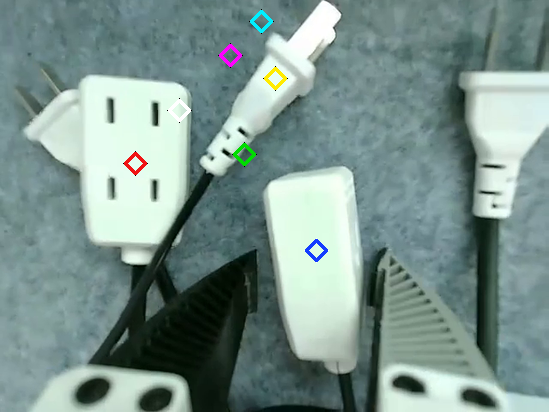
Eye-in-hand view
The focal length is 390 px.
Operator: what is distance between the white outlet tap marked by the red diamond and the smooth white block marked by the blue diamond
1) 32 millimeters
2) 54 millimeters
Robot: 2) 54 millimeters
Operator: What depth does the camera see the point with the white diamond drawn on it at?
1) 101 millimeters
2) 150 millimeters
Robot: 1) 101 millimeters
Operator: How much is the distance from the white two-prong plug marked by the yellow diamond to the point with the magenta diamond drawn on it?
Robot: 24 millimeters
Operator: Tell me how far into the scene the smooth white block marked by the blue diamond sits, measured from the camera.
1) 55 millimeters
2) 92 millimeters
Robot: 2) 92 millimeters
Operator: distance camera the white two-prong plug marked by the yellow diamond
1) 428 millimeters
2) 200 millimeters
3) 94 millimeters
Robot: 3) 94 millimeters
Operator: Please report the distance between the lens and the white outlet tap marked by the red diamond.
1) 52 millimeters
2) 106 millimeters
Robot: 2) 106 millimeters
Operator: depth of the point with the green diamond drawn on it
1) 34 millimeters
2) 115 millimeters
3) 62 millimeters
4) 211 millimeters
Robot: 2) 115 millimeters
